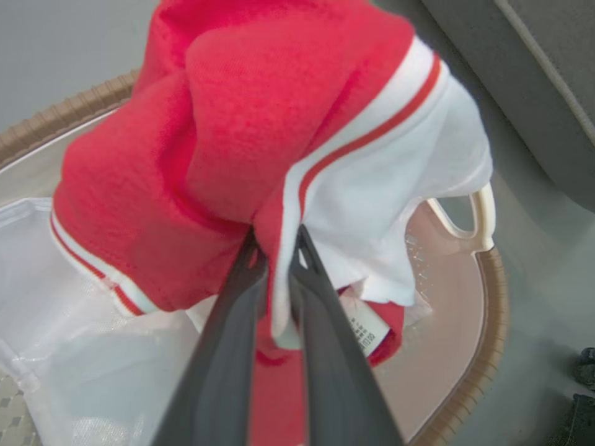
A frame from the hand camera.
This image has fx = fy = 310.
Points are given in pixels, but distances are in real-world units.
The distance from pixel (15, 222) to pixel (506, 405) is 49.9cm.
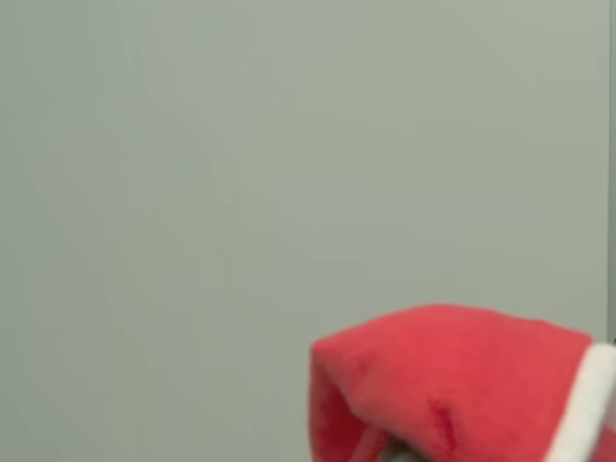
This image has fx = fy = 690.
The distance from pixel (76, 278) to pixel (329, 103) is 24.4cm.
